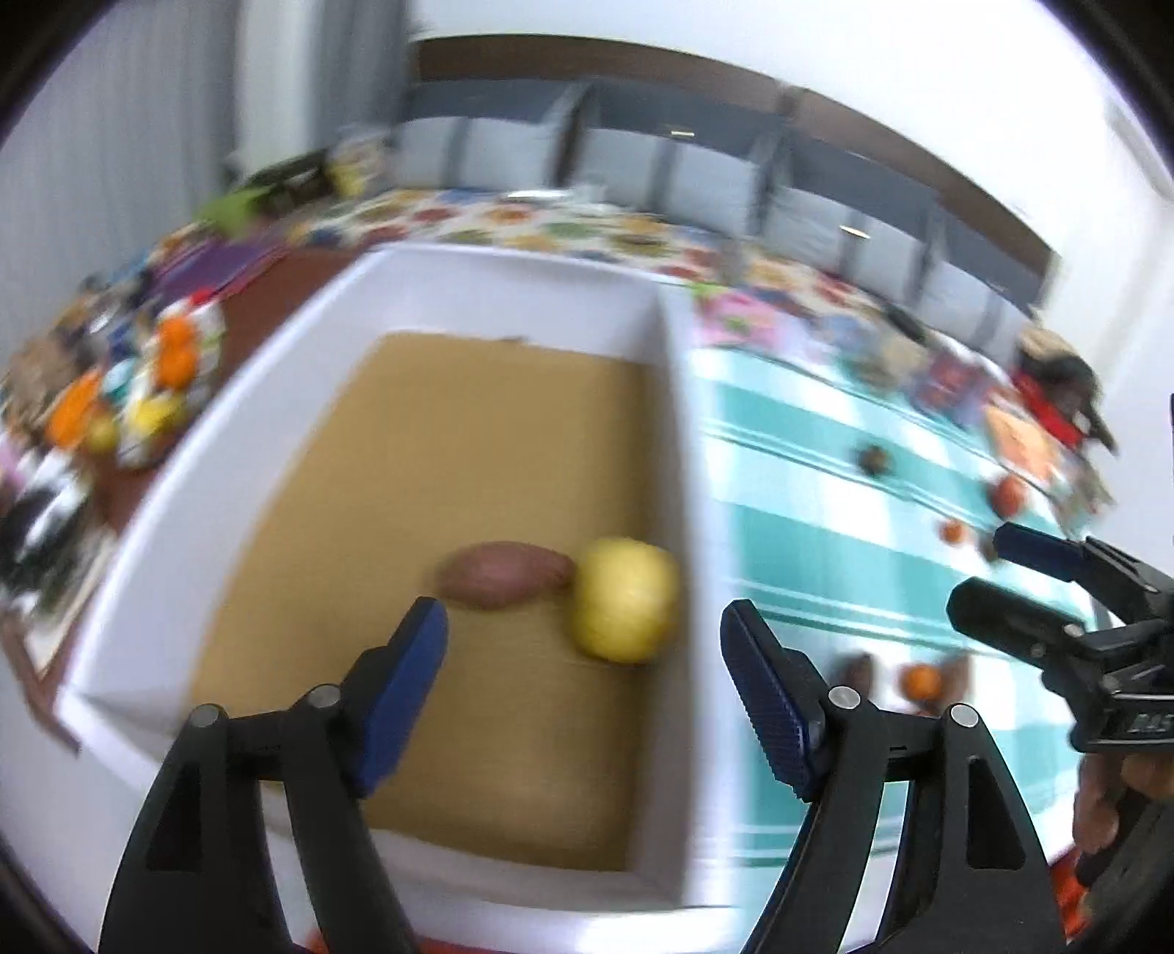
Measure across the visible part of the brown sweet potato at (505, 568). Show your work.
Actual span ≈ 3.8 cm
Edge pixels: (505, 541), (505, 607)
Span in pixels = 607 - 541 = 66 px
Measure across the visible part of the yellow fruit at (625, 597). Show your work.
Actual span ≈ 6.6 cm
Edge pixels: (615, 662), (634, 540)
Span in pixels = sqrt((634 - 615)^2 + (662 - 540)^2) = 123 px
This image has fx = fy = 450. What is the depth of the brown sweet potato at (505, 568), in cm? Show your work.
Distance = focal length * actual span / span in pixels = 450 * 3.8 / 66 = 25.9 cm
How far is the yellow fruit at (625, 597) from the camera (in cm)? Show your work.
Distance = focal length * actual span / span in pixels = 450 * 6.6 / 123 = 24.1 cm
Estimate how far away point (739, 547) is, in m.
0.33
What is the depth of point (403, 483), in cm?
31.7
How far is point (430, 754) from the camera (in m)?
0.20
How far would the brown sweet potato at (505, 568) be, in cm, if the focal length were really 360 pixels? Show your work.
Distance = focal length * actual span / span in pixels = 360 * 3.8 / 66 = 20.7 cm
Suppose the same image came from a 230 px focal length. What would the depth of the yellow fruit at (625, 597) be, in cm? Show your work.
Distance = focal length * actual span / span in pixels = 230 * 6.6 / 123 = 12.3 cm
